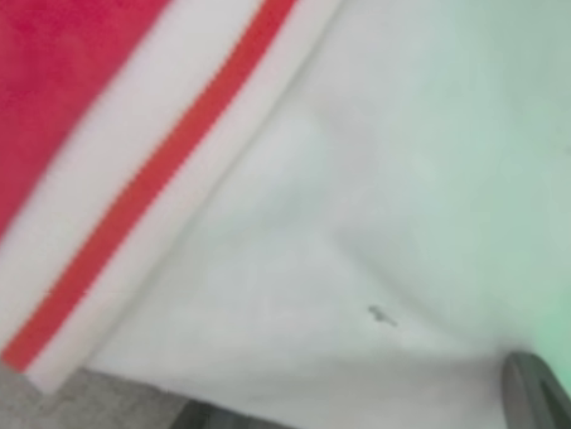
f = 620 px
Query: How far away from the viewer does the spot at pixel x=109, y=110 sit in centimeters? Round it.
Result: 9 centimetres.
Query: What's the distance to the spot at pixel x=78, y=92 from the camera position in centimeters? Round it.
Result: 9 centimetres.
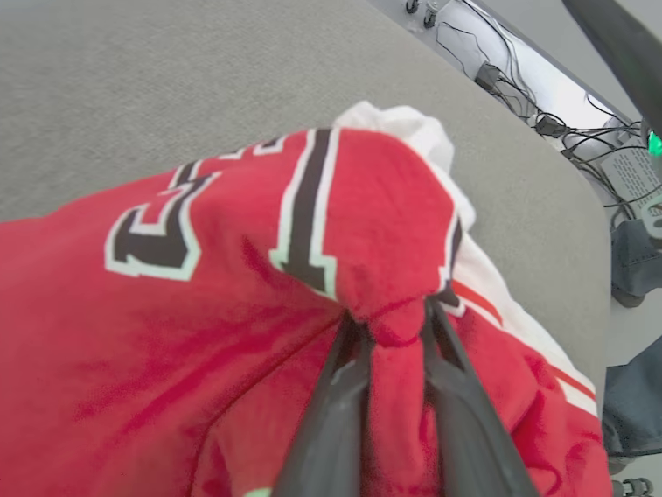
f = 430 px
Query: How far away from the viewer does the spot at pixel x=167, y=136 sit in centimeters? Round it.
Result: 26 centimetres.
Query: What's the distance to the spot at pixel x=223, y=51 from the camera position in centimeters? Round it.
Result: 33 centimetres.
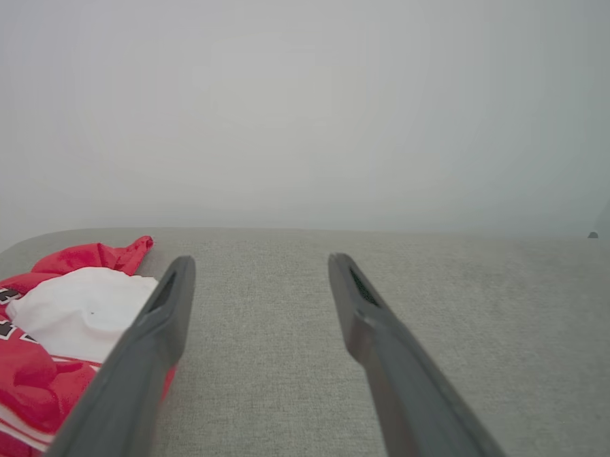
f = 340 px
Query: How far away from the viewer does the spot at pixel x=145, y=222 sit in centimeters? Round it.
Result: 57 centimetres.
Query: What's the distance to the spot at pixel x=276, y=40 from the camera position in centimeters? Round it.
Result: 47 centimetres.
